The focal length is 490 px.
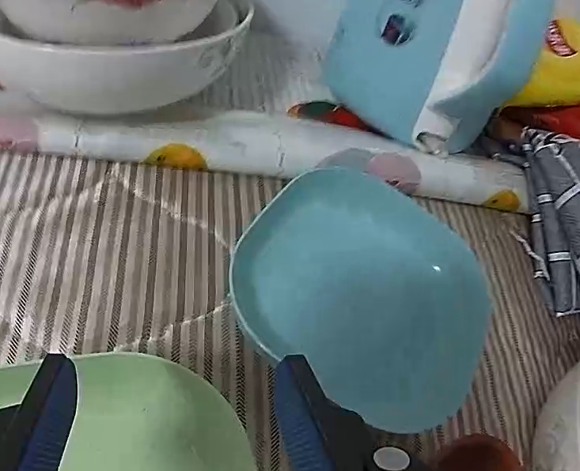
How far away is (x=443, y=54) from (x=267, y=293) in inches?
7.92

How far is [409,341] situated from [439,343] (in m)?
0.018

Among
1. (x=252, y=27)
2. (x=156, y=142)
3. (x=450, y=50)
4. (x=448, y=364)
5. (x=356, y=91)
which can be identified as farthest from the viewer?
(x=252, y=27)

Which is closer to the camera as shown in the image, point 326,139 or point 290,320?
point 290,320

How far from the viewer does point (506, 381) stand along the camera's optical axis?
27.9 cm

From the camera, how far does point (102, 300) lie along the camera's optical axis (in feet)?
0.750

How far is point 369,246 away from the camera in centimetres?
29.4

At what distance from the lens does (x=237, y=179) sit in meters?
0.304

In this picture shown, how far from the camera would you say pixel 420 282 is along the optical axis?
290mm

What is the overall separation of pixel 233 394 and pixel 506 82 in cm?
23.1

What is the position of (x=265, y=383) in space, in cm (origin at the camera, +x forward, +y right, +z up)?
(23.1, -1.0, -7.2)

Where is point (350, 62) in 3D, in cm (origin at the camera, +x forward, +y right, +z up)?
(35.5, 5.1, 13.1)

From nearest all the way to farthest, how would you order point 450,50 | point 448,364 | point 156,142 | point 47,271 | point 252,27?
point 47,271 → point 448,364 → point 156,142 → point 450,50 → point 252,27

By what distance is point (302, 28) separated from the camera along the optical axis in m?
0.437

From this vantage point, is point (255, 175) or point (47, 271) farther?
point (255, 175)

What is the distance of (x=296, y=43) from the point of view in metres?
0.438

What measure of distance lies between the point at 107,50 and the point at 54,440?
195 millimetres

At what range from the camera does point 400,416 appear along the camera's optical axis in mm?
221

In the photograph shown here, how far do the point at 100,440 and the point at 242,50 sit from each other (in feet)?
1.105

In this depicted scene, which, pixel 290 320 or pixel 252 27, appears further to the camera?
pixel 252 27

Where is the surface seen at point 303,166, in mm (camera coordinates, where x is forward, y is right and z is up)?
(304, 9, 43)

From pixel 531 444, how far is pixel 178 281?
9.35 inches

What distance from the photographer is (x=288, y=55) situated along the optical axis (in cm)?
41.9
